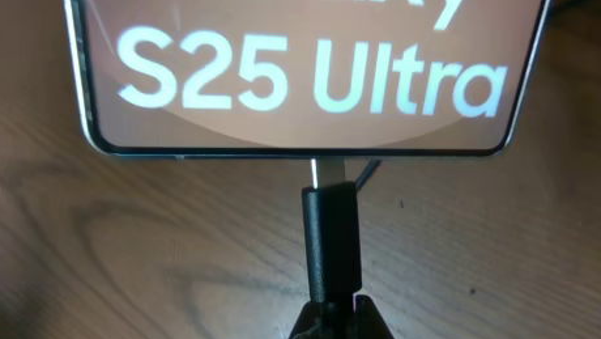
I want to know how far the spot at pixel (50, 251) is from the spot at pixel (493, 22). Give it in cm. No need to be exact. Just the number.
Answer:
39
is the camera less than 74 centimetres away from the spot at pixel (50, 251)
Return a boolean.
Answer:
true
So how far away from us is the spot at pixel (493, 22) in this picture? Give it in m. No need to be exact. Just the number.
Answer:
0.07
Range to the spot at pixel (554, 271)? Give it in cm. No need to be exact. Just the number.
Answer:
22
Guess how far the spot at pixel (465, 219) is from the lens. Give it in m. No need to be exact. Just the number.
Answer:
0.24
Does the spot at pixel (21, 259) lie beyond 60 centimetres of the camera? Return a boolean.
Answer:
false
